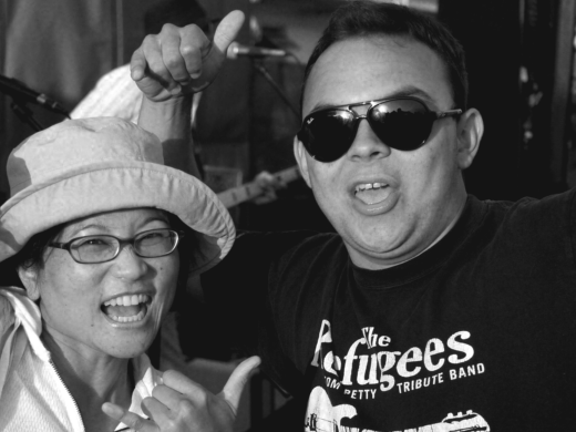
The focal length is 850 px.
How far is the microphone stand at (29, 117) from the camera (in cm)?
389.2
